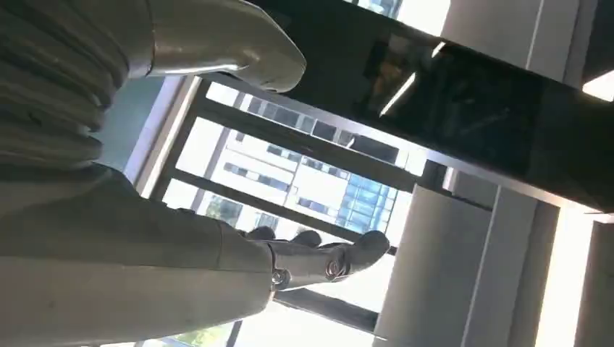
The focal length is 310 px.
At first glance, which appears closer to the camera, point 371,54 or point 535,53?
point 371,54

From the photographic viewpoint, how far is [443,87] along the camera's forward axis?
0.392 metres

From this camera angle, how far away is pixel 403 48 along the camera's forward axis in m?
0.393

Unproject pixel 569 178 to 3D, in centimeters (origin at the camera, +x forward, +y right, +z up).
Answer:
(38.6, 32.5, -0.3)

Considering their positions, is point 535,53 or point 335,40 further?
point 535,53

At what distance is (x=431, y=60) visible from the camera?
395 mm

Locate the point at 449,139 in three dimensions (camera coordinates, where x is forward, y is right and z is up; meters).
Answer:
(0.386, 0.174, 0.045)

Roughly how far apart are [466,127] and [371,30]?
170 mm

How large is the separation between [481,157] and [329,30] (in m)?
0.247

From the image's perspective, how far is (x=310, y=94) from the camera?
14.99 inches

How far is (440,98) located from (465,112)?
0.036 m

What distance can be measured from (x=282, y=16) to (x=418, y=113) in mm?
206

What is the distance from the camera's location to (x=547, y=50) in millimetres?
2530

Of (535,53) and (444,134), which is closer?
(444,134)

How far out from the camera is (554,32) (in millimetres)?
2545

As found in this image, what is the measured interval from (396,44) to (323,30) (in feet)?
0.308

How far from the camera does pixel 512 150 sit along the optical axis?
38.8cm

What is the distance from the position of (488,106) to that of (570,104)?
11.3cm

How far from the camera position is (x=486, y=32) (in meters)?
2.676

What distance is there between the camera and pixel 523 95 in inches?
15.67

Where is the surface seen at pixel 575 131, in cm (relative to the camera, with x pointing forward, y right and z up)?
(39.6, 34.1, 5.7)
